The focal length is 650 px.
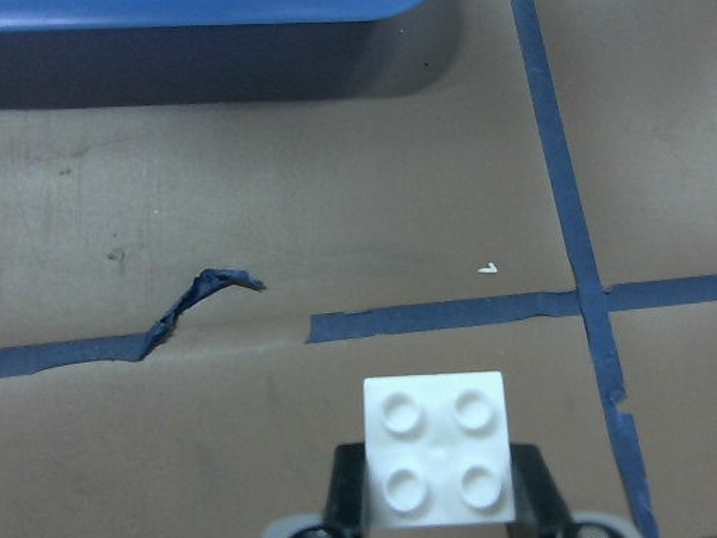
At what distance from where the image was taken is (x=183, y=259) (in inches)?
9.51

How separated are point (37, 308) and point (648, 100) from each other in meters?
0.250

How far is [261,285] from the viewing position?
0.239 meters

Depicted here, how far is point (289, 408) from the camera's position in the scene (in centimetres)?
22.6

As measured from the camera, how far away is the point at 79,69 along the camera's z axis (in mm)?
263

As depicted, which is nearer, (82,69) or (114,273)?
(114,273)

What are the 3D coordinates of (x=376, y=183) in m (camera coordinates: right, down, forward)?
(0.007, -0.033, 0.252)

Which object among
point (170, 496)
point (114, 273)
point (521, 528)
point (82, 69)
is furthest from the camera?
point (82, 69)

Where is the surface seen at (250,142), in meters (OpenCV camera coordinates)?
(-0.042, -0.049, 0.255)

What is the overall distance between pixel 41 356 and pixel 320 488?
10.6cm

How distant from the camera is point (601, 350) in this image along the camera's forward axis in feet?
0.768

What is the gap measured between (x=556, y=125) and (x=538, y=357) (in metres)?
0.095

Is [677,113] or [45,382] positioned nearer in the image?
[45,382]

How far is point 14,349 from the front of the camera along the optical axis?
0.231m

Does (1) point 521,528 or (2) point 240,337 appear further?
(2) point 240,337

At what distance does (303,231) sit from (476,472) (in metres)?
0.127

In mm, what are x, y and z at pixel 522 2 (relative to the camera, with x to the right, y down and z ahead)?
(71, -116, 278)

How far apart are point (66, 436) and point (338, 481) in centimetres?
12.5

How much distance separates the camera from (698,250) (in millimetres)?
246

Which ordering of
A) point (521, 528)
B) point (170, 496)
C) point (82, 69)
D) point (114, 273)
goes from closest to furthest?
point (521, 528) → point (170, 496) → point (114, 273) → point (82, 69)

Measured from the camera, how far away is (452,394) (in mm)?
147

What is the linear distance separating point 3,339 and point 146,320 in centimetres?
4.8

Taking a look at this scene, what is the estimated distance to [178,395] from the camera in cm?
22.7
